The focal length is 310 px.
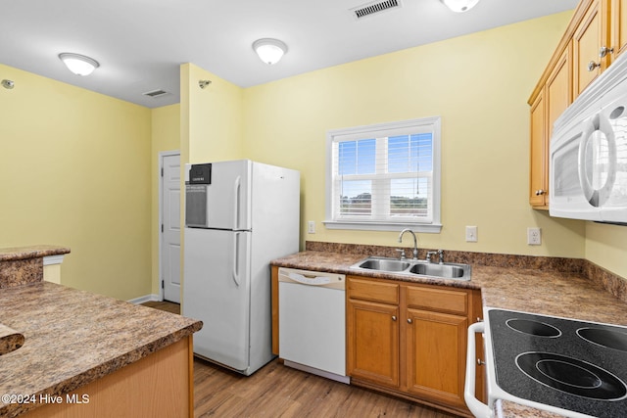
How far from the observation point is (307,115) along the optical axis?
10.3ft

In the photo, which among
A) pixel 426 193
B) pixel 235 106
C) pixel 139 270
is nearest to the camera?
pixel 426 193

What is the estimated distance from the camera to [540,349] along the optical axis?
0.99 meters

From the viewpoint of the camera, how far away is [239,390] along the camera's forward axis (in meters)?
2.29

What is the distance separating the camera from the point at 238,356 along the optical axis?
2455 mm

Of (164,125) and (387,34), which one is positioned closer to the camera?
(387,34)

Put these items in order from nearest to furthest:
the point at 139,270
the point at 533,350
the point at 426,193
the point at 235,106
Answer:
1. the point at 533,350
2. the point at 426,193
3. the point at 235,106
4. the point at 139,270

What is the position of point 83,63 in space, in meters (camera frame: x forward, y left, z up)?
(2.78, 2.04, 1.30)

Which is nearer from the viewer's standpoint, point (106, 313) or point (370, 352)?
point (106, 313)

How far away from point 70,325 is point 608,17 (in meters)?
2.13

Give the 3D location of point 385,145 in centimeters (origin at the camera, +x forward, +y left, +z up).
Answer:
(281, -65, 57)

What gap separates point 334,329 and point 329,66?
7.75 feet

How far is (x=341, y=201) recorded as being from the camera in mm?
3018

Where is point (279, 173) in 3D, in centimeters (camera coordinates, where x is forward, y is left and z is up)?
(279, 30, 31)

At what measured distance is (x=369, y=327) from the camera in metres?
2.21

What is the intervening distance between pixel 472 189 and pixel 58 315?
2581mm

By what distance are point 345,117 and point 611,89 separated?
7.32 ft

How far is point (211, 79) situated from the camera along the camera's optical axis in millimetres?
3123

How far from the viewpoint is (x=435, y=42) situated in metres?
2.55

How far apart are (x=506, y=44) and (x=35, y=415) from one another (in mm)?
3113

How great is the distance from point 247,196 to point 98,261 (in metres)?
2.54

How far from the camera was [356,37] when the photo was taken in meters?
2.50

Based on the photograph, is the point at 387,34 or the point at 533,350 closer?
the point at 533,350
